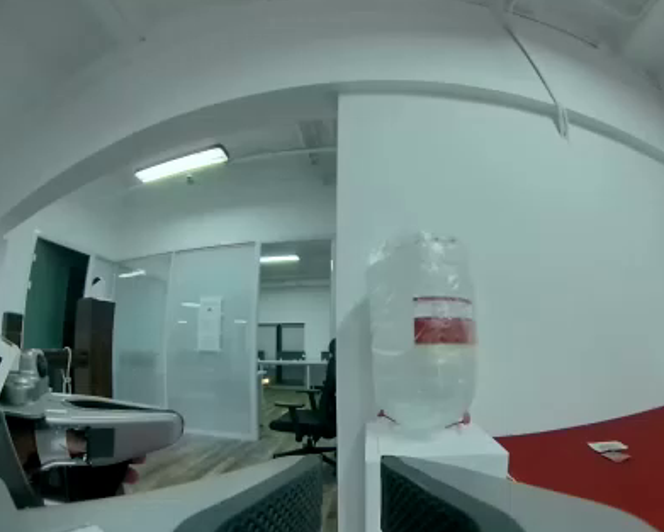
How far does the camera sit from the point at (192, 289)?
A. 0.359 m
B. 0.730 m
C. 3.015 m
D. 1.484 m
C
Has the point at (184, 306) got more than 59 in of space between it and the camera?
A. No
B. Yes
B
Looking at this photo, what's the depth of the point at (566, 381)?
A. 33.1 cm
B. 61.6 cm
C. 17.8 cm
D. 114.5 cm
B
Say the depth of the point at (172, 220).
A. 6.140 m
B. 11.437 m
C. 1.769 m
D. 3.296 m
D
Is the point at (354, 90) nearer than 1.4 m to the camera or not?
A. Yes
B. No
A
